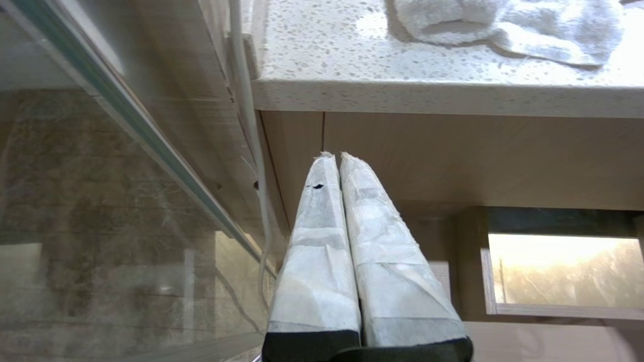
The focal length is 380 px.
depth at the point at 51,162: 107.4 cm
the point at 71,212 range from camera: 102.5 cm
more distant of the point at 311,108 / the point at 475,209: the point at 475,209
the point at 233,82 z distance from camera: 25.1 cm
